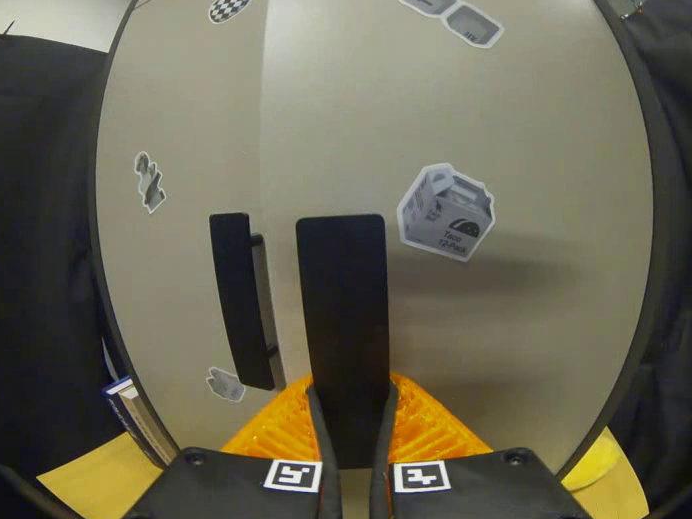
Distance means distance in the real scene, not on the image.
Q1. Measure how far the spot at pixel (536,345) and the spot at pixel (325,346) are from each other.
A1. 4.3 in

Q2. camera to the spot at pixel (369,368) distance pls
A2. 4.8 in

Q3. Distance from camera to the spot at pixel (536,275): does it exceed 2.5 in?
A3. yep

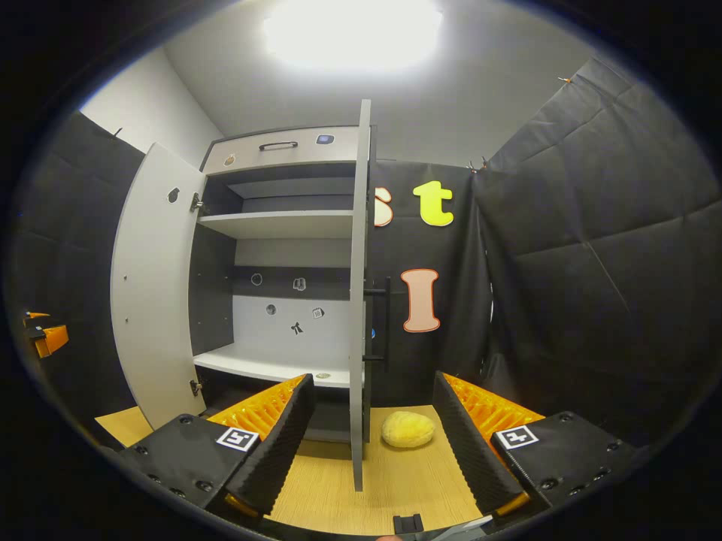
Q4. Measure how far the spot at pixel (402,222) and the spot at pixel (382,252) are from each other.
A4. 6.3 in

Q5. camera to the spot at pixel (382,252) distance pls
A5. 35.0 in

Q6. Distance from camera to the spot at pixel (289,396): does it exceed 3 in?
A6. yep

